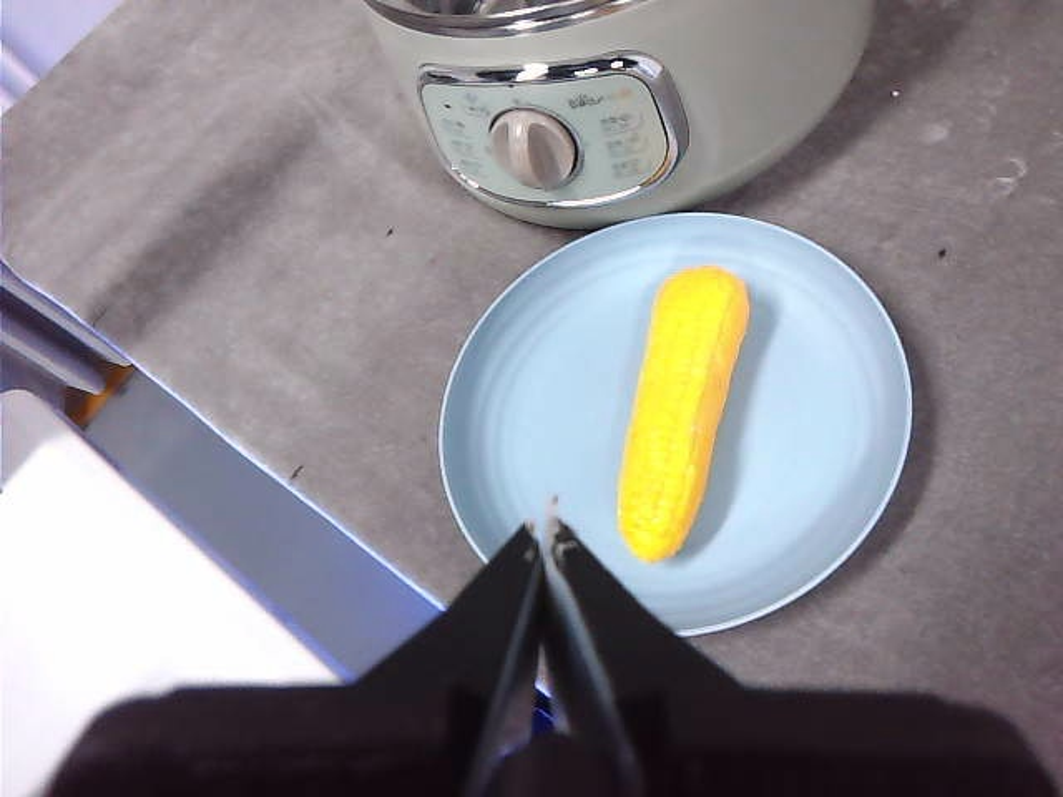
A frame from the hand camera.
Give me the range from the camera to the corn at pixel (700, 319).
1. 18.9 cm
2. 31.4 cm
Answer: 2. 31.4 cm
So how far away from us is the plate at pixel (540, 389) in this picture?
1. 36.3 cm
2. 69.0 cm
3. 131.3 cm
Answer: 1. 36.3 cm
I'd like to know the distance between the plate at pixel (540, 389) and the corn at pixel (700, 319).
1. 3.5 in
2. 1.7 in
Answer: 1. 3.5 in
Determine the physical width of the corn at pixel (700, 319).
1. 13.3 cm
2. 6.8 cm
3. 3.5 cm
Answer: 3. 3.5 cm
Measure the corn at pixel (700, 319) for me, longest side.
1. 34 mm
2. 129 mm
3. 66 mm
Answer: 2. 129 mm
